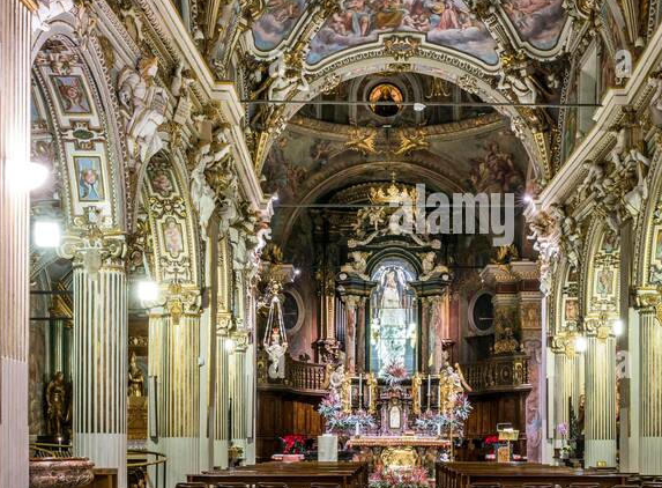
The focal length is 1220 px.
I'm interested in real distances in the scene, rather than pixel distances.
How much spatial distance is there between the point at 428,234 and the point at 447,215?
56.2 inches

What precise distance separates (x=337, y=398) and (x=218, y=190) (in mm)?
12709

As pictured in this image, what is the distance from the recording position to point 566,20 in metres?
25.7

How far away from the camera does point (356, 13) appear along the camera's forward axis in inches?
1119

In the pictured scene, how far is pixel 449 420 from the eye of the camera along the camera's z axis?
34.4m

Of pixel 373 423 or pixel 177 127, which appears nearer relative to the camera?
pixel 177 127

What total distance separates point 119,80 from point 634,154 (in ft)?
28.9

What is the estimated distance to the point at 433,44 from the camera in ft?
97.5

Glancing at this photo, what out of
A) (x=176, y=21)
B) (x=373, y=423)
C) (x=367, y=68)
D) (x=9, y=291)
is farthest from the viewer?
(x=373, y=423)

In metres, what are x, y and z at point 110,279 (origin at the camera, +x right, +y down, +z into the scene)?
(-3.04, 0.49, 17.33)

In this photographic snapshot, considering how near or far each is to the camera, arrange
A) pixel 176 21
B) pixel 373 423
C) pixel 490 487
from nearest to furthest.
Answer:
pixel 490 487, pixel 176 21, pixel 373 423

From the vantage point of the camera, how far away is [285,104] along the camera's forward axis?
93.5 feet

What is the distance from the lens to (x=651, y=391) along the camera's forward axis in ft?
68.4

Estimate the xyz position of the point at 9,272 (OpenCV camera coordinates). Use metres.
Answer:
(-2.92, 0.26, 11.51)

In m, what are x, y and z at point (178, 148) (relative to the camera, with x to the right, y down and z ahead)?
(-2.50, -1.58, 20.65)

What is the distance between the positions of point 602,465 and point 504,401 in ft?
41.1

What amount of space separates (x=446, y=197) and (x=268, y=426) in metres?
9.19

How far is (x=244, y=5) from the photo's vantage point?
2326cm

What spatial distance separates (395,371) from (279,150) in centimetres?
934

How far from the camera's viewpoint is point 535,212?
101 feet

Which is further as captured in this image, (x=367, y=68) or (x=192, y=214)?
(x=367, y=68)

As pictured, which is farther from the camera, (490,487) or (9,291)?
(490,487)

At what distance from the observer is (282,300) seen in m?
40.4
